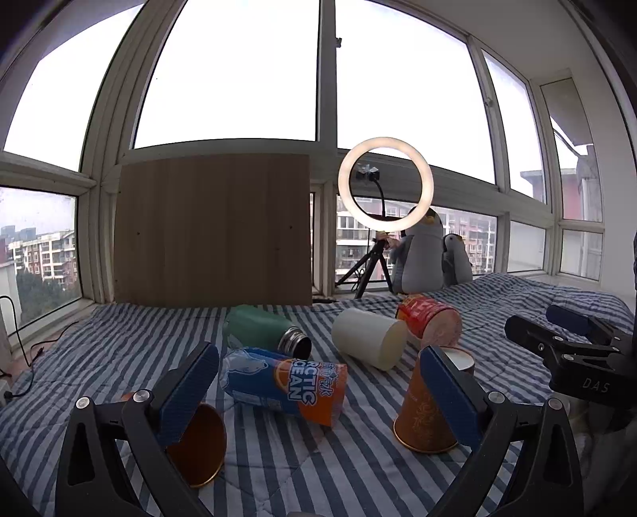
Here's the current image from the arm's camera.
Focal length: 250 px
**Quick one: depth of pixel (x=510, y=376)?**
9.9in

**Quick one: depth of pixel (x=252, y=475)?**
5.6in

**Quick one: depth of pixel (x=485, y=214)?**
36.2in

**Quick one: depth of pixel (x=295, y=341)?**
12.0in

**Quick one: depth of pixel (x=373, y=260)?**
26.6in

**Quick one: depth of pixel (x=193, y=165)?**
21.5in

